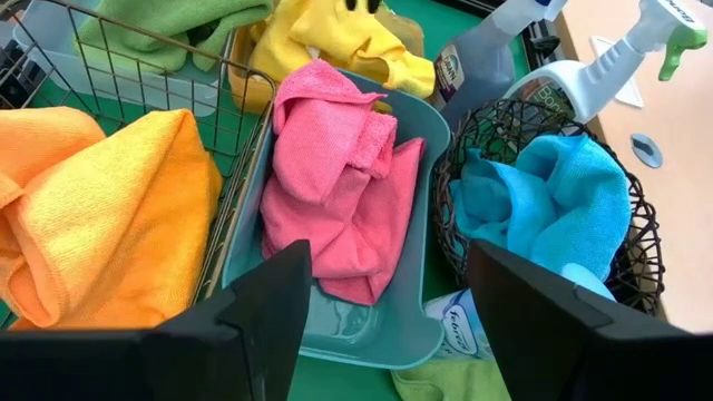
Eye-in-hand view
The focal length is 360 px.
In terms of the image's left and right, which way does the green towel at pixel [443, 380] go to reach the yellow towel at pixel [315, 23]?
left

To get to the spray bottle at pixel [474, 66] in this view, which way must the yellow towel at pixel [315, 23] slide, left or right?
right

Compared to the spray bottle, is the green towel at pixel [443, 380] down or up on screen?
down

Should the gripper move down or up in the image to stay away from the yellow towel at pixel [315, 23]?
down

